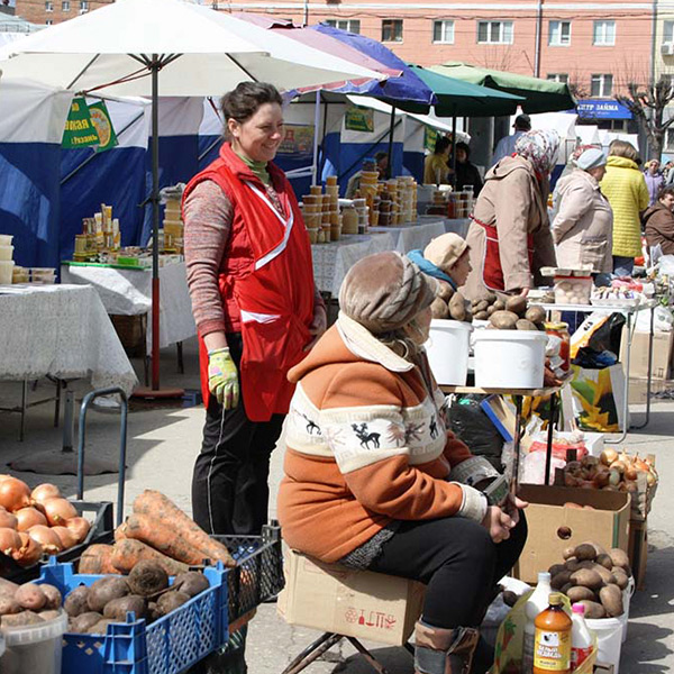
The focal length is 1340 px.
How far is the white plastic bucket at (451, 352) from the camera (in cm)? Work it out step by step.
Edges: (448, 319), (448, 386)
Physical span ≈ 25.4 cm
Span in pixels = 386 - 319 = 67 px
Depth = focal length * physical span / span in pixels = 1340 * 25.4 / 67 = 508.0 cm
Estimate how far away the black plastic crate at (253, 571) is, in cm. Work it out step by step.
Edges: (221, 535), (237, 619)
Physical span ≈ 25.1 cm
Span in pixels = sqrt((237 - 221)^2 + (619 - 535)^2) = 86 px
Depth = focal length * physical span / span in pixels = 1340 * 25.1 / 86 = 391.1 cm
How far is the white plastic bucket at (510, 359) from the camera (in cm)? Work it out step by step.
Edges: (473, 359), (545, 359)
Physical span ≈ 27.1 cm
Span in pixels = 545 - 473 = 72 px
Depth = focal length * physical span / span in pixels = 1340 * 27.1 / 72 = 504.4 cm
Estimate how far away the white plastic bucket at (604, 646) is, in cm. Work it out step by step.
Edges: (605, 618), (605, 673)
Physical span ≈ 18.9 cm
Span in pixels = 673 - 618 = 55 px
Depth = focal length * physical span / span in pixels = 1340 * 18.9 / 55 = 460.5 cm
